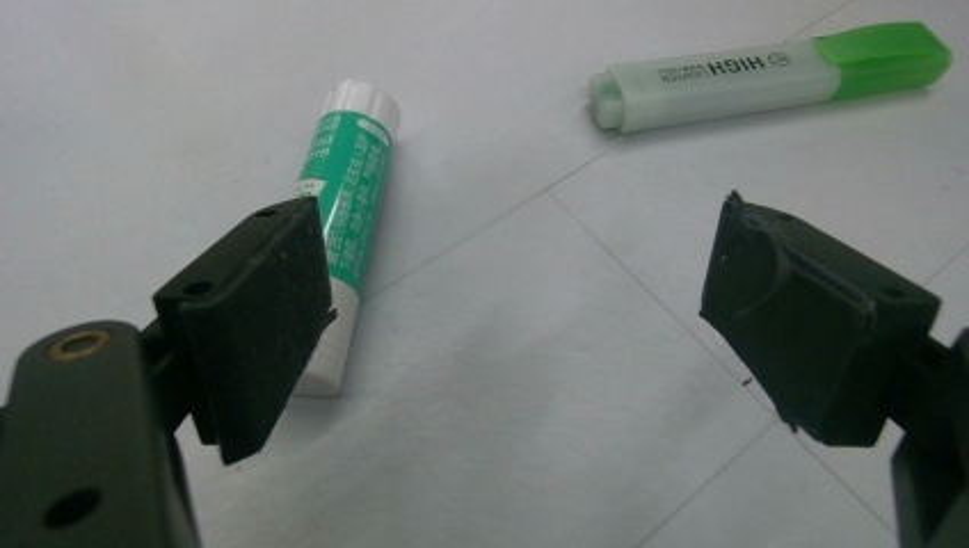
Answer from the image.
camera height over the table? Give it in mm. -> 130
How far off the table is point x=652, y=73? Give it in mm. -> 15
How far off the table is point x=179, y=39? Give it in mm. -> 0
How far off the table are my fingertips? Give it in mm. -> 38
